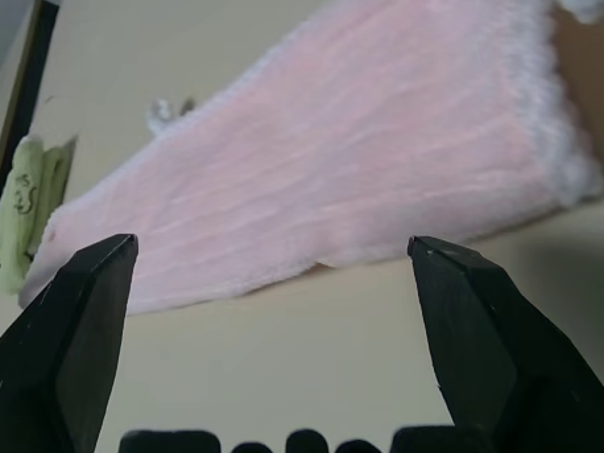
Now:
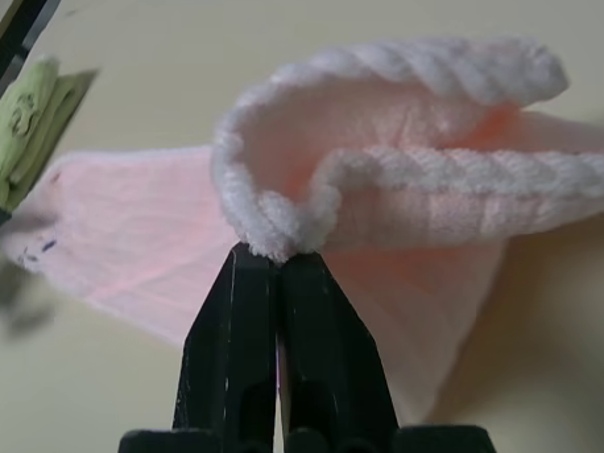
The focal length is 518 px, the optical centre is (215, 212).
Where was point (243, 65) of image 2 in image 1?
[171, 79]
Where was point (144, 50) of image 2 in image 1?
[104, 103]
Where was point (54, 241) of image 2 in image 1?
hidden
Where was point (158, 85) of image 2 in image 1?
[118, 124]
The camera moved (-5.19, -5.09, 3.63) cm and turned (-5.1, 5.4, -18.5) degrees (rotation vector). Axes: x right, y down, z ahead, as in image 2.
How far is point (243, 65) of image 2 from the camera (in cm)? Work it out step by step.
Same point in image 1: (171, 79)
Lens distortion: small
Without the rotation = (171, 79) rotated by (5.1, -5.4, 18.5) degrees = (174, 12)
Parallax in x = 174 − 243 = -69 px
Pixels from centre = 174 − 215 = -41 px
Depth = (focal length × move right − pixels from centre × move ahead) ÷ parallax = (518 × (-5.19) − (-41) × 3.63) ÷ (-69) = (-2688.42 − (-148.83)) ÷ (-69) = -2539.59 ÷ (-69) = 36.8 cm
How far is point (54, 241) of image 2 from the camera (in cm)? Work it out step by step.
Same point in image 1: hidden, so can't triangulate
Depth ≈ 41.6 cm
